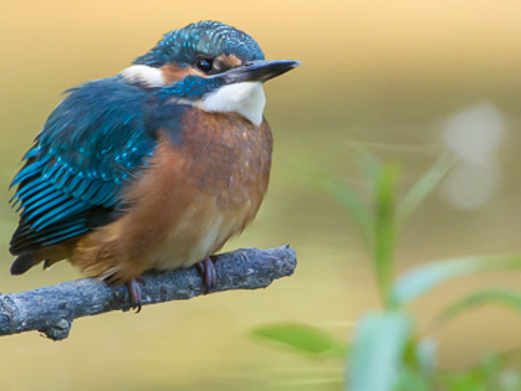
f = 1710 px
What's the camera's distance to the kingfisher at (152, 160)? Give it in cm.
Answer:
57.7 centimeters, roughly.
